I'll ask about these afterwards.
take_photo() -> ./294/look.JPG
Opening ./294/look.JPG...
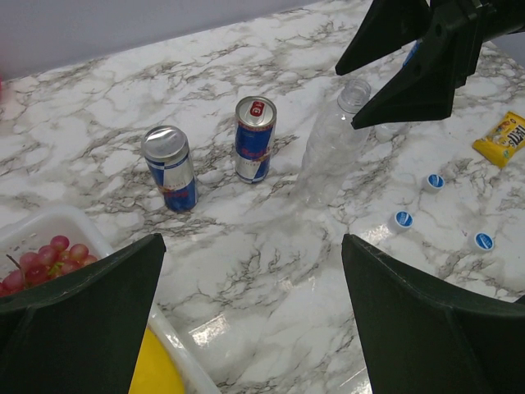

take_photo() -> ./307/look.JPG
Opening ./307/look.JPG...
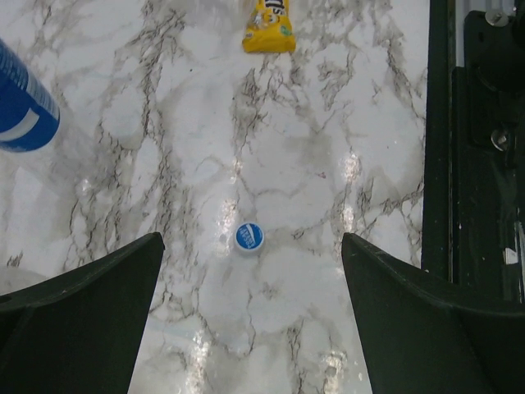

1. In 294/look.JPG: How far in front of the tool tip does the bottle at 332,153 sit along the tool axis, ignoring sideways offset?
7.7 inches
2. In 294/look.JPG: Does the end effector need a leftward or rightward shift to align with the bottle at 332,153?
right
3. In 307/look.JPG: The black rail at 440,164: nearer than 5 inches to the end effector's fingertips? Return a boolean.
false
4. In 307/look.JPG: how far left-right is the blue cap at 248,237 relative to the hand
0.3 inches left
